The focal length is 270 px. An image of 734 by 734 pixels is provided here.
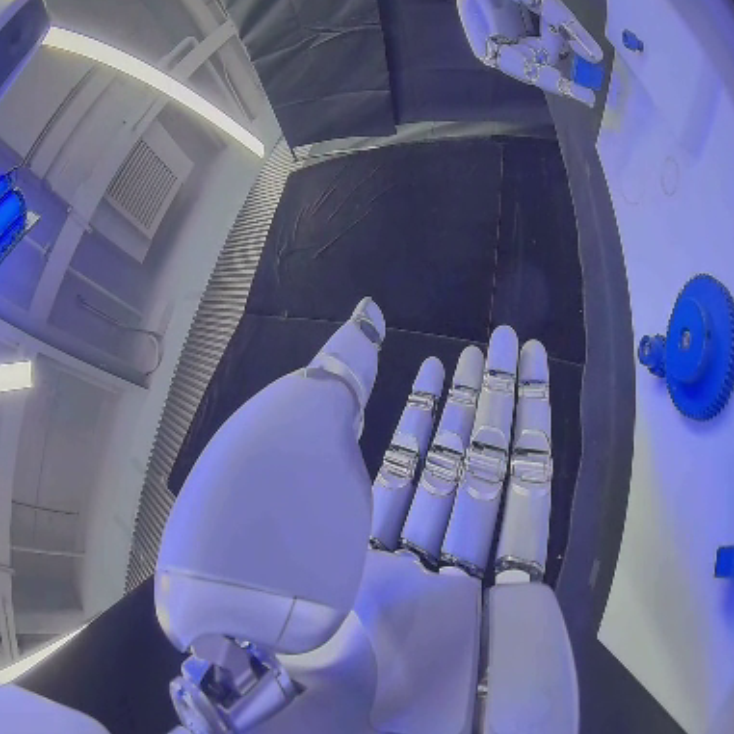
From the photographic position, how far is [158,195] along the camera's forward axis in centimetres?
147.0

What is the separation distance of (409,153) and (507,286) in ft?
2.26

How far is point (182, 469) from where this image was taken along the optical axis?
0.98 meters

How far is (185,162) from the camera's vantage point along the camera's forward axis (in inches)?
62.43

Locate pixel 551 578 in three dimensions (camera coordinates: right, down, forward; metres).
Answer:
(0.447, 0.380, 0.443)

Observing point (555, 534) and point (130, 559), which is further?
point (130, 559)

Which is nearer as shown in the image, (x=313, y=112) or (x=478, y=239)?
(x=478, y=239)

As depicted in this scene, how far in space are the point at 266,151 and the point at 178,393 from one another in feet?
5.18

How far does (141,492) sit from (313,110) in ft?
6.52

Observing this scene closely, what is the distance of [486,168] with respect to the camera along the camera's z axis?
83.6 centimetres

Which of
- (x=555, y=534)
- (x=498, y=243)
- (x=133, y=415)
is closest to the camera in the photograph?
(x=555, y=534)

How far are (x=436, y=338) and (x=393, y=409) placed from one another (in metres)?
0.20

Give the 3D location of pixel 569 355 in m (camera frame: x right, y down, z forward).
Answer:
(0.533, -0.036, 0.575)

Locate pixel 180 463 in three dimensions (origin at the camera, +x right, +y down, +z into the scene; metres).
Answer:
(-0.891, 0.355, 1.002)

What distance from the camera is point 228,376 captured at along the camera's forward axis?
1.05 meters

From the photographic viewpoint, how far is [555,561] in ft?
1.49

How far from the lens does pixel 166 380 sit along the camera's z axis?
4.295ft

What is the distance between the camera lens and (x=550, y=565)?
1.493 feet

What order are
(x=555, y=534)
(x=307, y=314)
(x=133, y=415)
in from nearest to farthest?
(x=555, y=534) < (x=307, y=314) < (x=133, y=415)

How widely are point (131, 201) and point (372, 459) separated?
2203 millimetres

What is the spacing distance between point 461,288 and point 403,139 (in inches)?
29.45

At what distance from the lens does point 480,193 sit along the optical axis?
32.08 inches
